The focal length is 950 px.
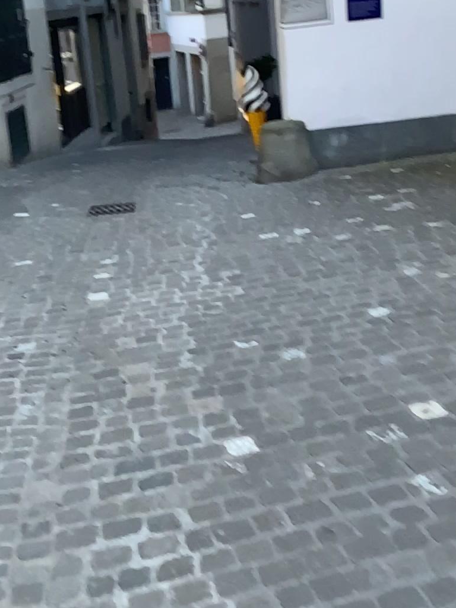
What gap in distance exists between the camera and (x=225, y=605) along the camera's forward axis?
2.19 metres

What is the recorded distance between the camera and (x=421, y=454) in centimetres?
272

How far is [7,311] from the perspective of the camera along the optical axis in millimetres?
4576

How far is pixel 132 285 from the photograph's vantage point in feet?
15.9

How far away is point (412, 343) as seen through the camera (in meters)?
3.56

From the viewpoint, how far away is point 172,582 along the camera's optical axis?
2.30 meters

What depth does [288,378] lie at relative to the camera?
11.1 feet

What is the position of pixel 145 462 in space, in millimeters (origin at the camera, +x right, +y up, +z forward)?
(-249, -478, 2918)

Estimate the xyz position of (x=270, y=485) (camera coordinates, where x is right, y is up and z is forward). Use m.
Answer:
(0.12, -0.50, 2.68)

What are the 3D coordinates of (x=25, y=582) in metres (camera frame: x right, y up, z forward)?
(-0.49, -0.68, 2.38)

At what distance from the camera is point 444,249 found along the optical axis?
4.72 metres

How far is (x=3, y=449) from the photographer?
310 cm
